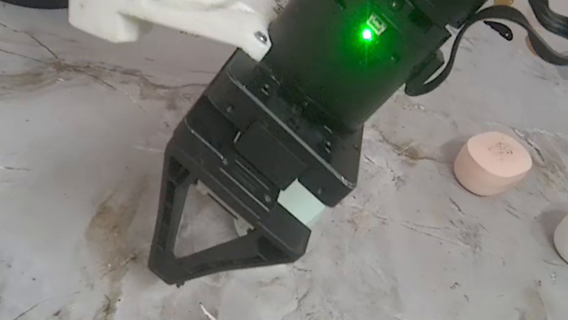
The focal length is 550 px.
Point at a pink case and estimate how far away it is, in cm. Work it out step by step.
Position in the image: (491, 162)
Edges: (471, 138), (509, 186)
Size in the image = √((509 − 471)² + (186 − 138)²) = 61 px
True size ≈ 4.2 cm
Distance = focal length × true size / size in the image = 550 × 4.2 / 61 = 37.9 cm
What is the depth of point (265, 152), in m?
0.208
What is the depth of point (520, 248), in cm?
37.8
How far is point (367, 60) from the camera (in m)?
0.204
